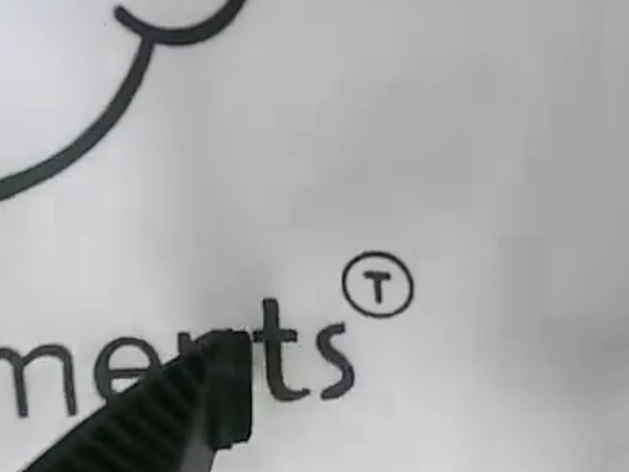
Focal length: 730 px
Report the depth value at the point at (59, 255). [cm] Approx. 13.8 cm.
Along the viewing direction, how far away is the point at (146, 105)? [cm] Approx. 13.1 cm.
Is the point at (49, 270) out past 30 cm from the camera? No.
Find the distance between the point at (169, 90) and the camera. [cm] Approx. 13.1 cm.
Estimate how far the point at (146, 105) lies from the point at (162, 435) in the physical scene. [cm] Approx. 5.9 cm.
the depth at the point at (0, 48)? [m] Approx. 0.129 m.
